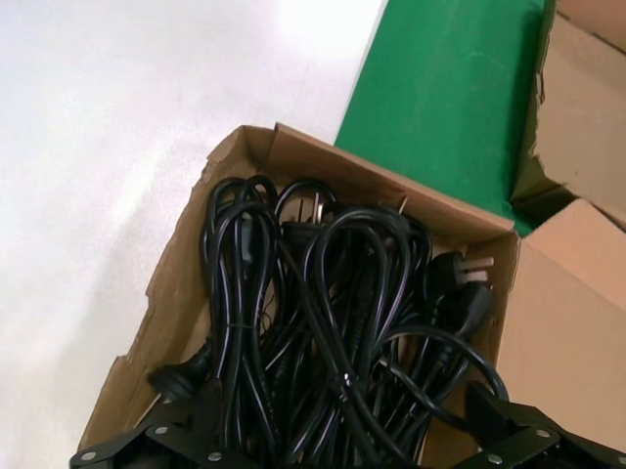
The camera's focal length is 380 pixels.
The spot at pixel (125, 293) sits 25 centimetres from the camera.
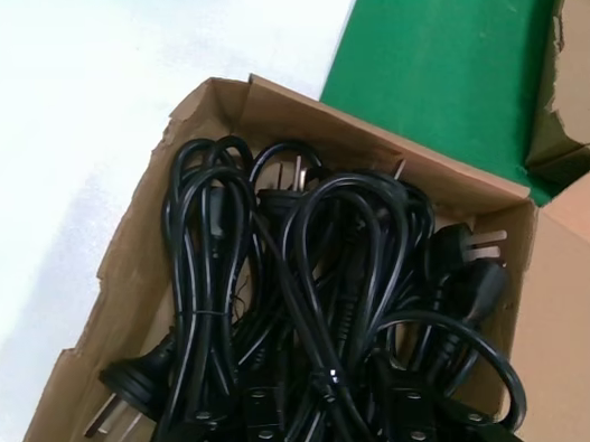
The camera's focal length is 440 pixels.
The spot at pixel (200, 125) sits 25 centimetres from the camera.
